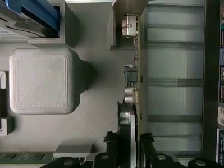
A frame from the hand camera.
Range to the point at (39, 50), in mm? Around 95 millimetres
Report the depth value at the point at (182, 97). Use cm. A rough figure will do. Around 24 centimetres
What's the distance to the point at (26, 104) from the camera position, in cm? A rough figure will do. Around 9 centimetres
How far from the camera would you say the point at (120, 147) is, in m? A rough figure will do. Around 0.15 metres
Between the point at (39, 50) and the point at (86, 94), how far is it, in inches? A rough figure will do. Around 6 inches
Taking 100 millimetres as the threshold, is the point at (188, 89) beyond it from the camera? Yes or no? Yes
